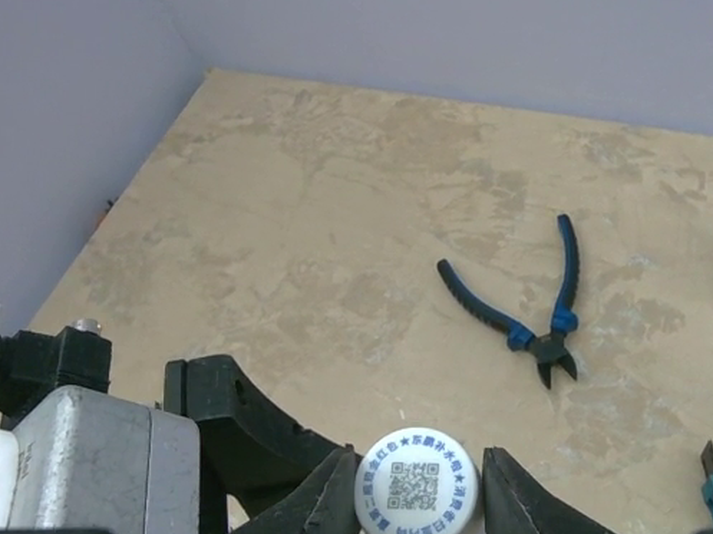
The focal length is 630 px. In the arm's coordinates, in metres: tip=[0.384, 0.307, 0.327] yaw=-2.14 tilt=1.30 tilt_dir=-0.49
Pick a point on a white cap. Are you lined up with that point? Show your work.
White cap: pixel (416, 477)
Where the gripper would land if lowered straight down: (419, 469)
Offset right in the picture ≈ 0.003 m
Offset up in the picture ≈ -0.006 m
Picture right, in the arm's axes = (cos(yaw), sin(yaw)) = (cos(-2.14), sin(-2.14)) = (-0.539, -0.842)
Picture up, in the arm's axes = (-sin(yaw), cos(yaw)) = (0.842, -0.539)
Move = offset right · picture right + offset up · picture up = 0.003 · (-0.539, -0.842) + (-0.006) · (0.842, -0.539) = (-0.007, 0.001) m
Target = tip + move = (0.384, 0.307) + (-0.007, 0.001) = (0.377, 0.308) m
Distance to move = √((-0.007)² + 0.001²) = 0.007 m
Lined up (within 0.02 m)? 0.007 < 0.02, so yes
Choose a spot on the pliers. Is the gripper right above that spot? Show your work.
Pliers: pixel (547, 348)
Where the gripper would land if lowered straight down: (419, 469)
Offset right in the picture ≈ 0.021 m
Offset up in the picture ≈ 0.180 m
Picture right, in the arm's axes = (cos(yaw), sin(yaw)) = (cos(-2.14), sin(-2.14)) = (-0.539, -0.842)
Picture up, in the arm's axes = (-sin(yaw), cos(yaw)) = (0.842, -0.539)
Move = offset right · picture right + offset up · picture up = 0.021 · (-0.539, -0.842) + 0.180 · (0.842, -0.539) = (0.140, -0.115) m
Target = tip + move = (0.384, 0.307) + (0.140, -0.115) = (0.524, 0.192) m
Distance to move = √(0.140² + (-0.115)²) = 0.181 m
Lined up (within 0.02 m)? 0.181 ≥ 0.02, so no
